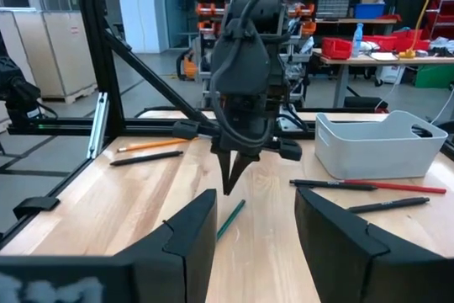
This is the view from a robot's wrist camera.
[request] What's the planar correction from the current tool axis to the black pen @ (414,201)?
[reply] 27.3 cm right / 16.0 cm down
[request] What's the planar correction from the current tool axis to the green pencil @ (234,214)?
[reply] 0.4 cm left / 17.0 cm down
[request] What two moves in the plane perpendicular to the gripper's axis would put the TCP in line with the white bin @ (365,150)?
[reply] 21.2 cm right / 9.6 cm down
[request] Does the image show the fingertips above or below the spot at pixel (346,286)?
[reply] above
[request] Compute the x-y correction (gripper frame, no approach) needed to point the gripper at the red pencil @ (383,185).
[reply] 25.0 cm right / 15.6 cm down
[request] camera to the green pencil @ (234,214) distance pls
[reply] 40.2 cm
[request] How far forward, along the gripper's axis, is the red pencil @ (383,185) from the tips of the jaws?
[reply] 31.2 cm
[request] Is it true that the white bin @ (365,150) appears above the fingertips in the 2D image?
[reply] yes
